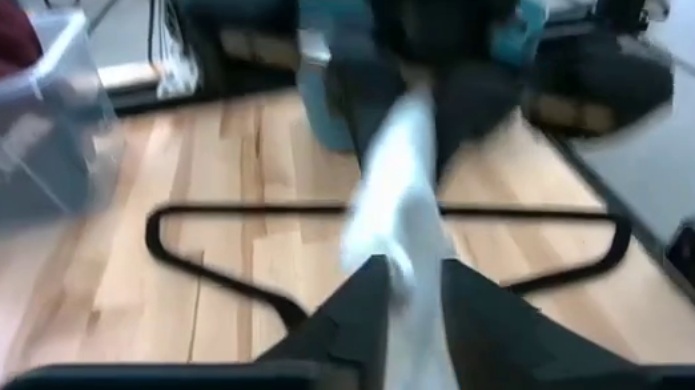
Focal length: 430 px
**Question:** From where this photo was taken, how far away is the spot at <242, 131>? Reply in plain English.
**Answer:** 0.544 m from the camera.

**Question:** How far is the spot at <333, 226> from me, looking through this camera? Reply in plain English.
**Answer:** The depth is 0.398 m.

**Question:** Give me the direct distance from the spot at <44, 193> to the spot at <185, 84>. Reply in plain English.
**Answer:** Roughly 0.247 m.

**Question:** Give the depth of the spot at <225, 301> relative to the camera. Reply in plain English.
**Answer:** I'd say 0.350 m.

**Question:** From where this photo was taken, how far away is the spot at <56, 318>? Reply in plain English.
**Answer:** About 0.357 m from the camera.

